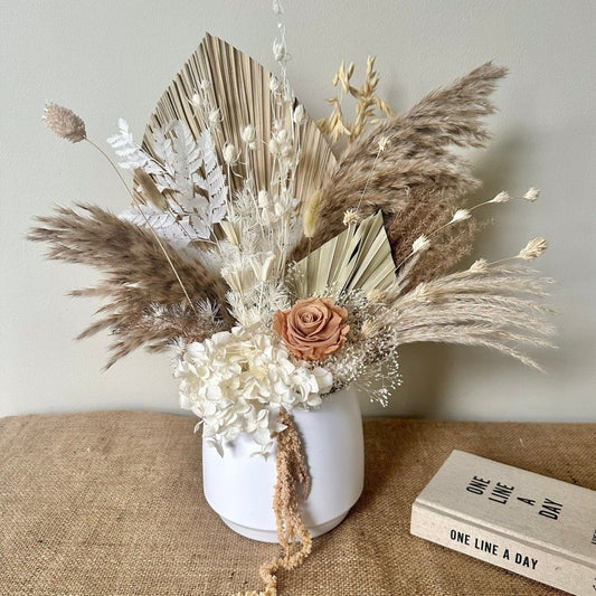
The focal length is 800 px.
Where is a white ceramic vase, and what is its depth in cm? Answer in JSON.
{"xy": [258, 474], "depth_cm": 69.7}
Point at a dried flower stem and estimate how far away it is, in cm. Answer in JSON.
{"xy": [147, 219], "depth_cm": 72.8}
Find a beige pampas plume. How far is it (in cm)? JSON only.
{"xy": [415, 172], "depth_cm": 72.7}
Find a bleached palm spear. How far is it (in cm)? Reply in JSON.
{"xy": [239, 112], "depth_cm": 77.8}
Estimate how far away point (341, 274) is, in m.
0.726
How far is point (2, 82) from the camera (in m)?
0.841
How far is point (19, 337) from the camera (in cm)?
93.1
